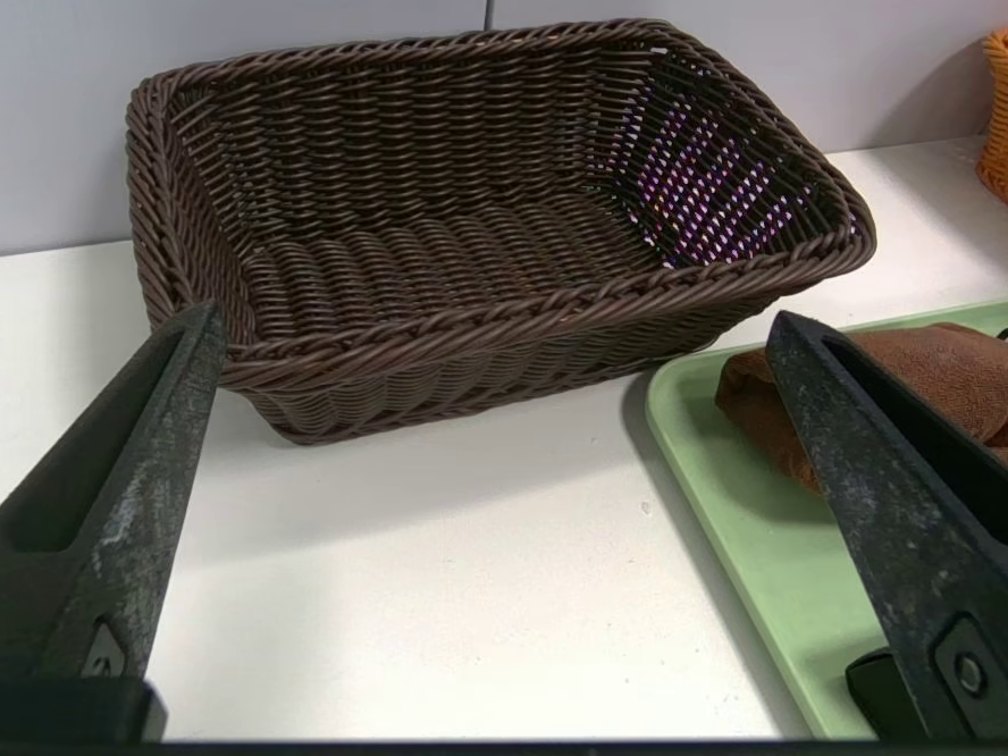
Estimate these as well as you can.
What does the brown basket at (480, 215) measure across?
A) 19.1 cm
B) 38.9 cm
A) 19.1 cm

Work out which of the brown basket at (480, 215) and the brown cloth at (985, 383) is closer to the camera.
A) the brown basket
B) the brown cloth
B) the brown cloth

